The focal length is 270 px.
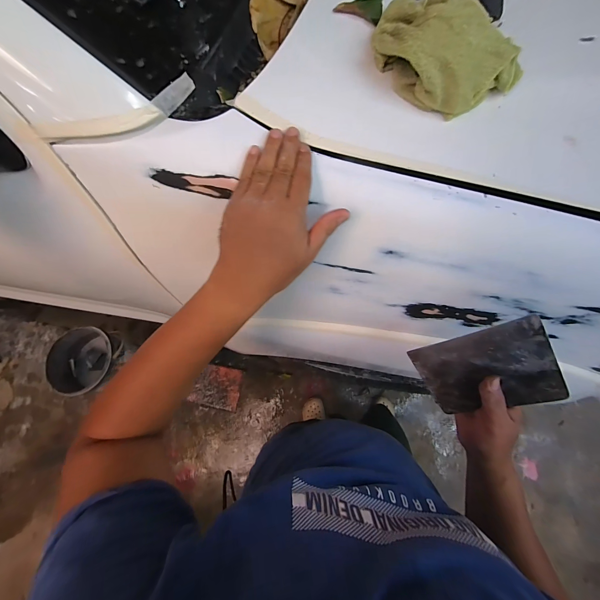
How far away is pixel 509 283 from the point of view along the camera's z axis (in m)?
0.351

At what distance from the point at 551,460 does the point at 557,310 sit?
145.7cm

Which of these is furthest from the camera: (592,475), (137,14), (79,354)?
(592,475)

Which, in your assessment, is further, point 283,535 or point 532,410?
point 532,410

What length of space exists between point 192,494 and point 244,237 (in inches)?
63.54

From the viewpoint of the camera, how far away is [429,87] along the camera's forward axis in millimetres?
282

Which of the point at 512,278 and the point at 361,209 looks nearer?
the point at 361,209

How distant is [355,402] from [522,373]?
4.098 feet

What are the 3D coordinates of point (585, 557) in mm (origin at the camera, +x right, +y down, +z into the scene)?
(1184, 1068, 1137)

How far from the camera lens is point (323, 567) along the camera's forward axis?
0.207 m

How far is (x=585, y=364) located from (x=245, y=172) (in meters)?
0.650

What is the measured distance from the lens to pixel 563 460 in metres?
1.309

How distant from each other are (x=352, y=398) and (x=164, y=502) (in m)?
1.325

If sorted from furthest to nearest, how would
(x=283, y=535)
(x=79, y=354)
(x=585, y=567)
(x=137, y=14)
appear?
(x=585, y=567) > (x=79, y=354) > (x=137, y=14) > (x=283, y=535)

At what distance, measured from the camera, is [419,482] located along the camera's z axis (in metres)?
0.399

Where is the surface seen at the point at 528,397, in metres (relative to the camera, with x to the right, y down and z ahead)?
(0.254, 0.109, 0.305)

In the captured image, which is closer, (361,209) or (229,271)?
(229,271)

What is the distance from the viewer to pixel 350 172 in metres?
0.298

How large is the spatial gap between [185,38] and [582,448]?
203.9 centimetres

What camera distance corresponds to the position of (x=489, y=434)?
30.9 centimetres

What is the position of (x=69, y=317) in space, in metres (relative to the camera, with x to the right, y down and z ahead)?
(-1.404, 0.107, 1.671)

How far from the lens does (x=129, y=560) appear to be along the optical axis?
0.195m

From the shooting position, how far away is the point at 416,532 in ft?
0.889
